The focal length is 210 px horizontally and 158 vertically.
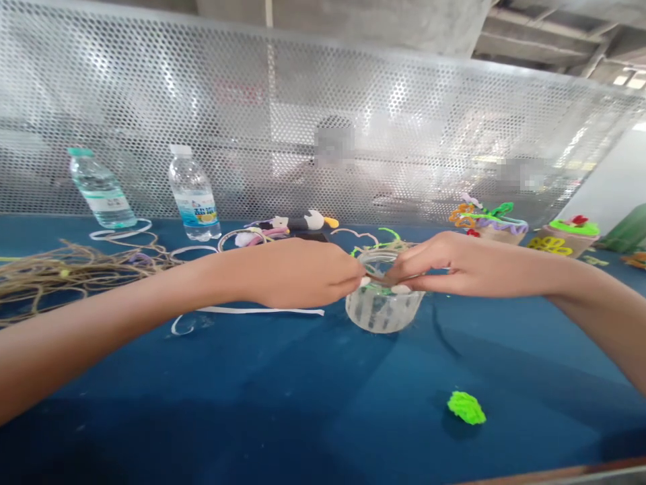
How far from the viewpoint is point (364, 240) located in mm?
545

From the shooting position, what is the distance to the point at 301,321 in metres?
0.270

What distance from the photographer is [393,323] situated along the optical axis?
22.4cm

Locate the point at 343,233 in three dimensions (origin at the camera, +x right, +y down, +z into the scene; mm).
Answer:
(57, -31, 583)

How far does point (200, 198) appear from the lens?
1.401 ft

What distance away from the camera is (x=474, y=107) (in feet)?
18.121

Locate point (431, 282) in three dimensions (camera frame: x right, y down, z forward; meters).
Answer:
(0.087, 0.043, 0.166)

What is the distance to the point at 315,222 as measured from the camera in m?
0.581

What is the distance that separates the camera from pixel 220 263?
0.130m

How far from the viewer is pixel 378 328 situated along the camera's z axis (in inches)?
9.01

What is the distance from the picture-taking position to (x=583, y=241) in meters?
0.411
